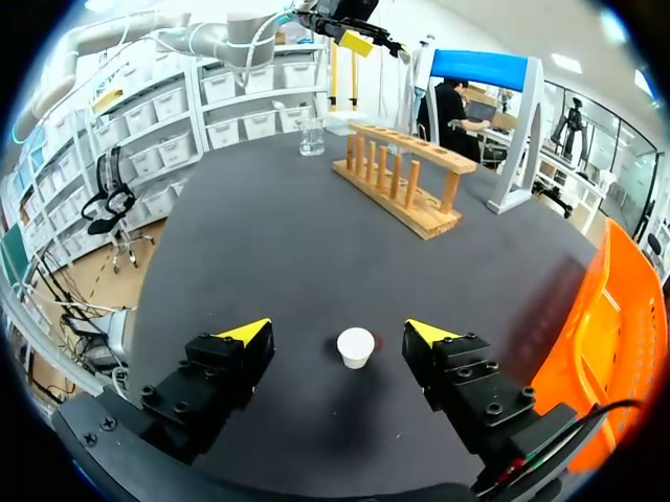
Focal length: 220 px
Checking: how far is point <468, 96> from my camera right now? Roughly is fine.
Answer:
2363 mm
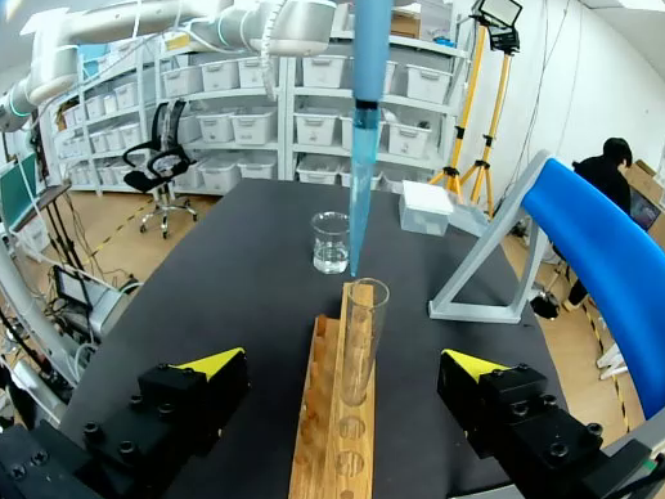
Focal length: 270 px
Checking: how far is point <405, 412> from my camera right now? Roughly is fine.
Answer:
260 mm
